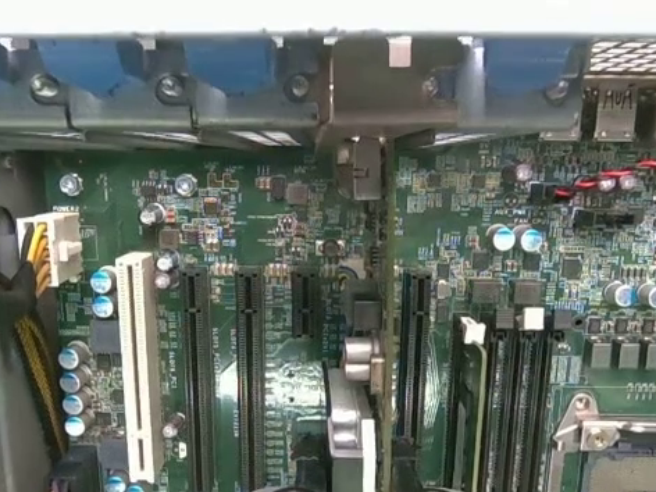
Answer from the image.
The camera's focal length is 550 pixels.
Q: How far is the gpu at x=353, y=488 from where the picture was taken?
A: Around 12.4 cm.
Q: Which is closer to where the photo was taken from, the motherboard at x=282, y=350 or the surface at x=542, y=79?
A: The surface at x=542, y=79 is nearer the lens.
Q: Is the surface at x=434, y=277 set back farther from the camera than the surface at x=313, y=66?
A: yes
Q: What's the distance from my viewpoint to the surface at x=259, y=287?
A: Roughly 20.1 cm.
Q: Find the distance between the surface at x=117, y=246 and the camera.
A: Estimated at 20.2 cm.
